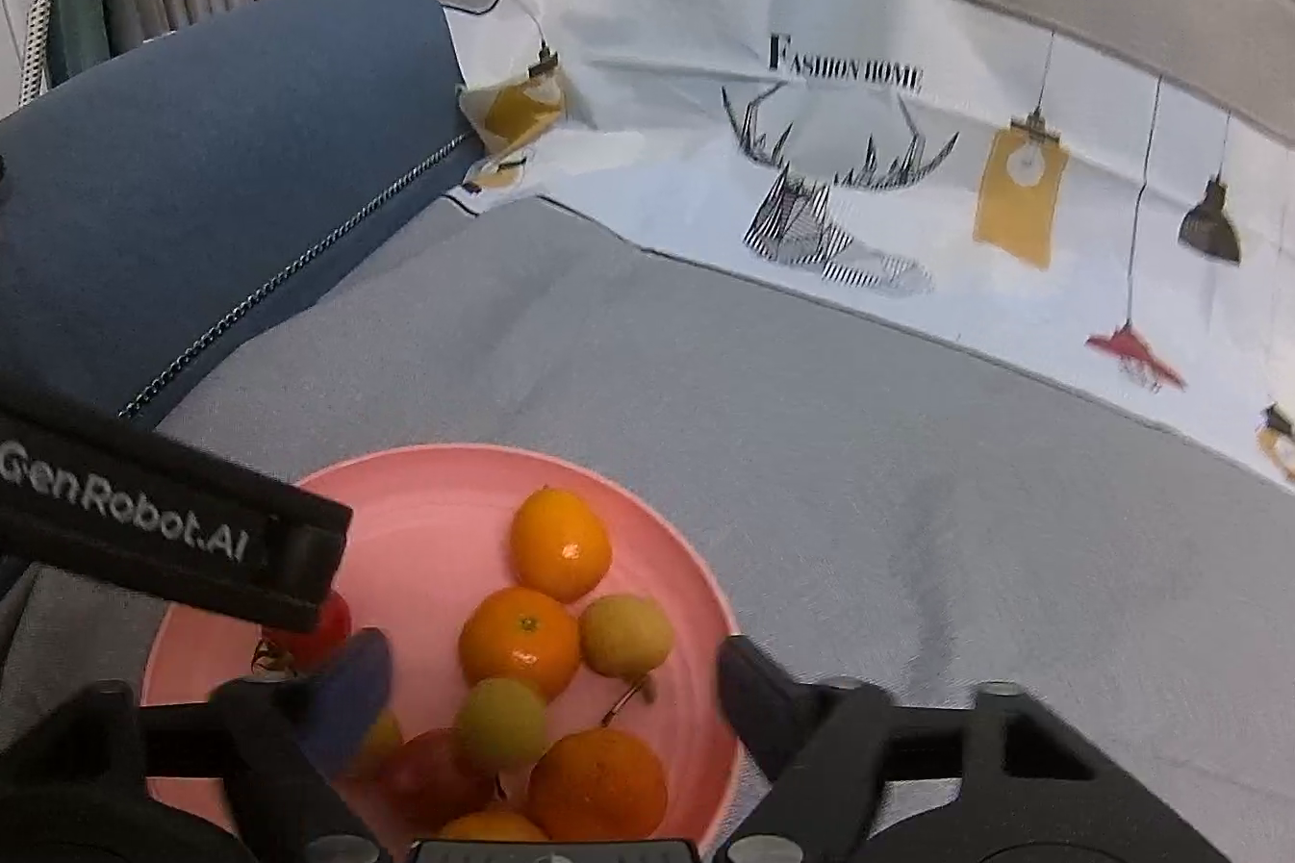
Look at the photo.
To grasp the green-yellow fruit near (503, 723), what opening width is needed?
0.026 metres
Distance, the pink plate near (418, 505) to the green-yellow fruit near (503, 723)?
0.112 metres
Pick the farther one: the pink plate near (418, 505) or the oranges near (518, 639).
the pink plate
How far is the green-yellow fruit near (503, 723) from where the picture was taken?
0.188 metres
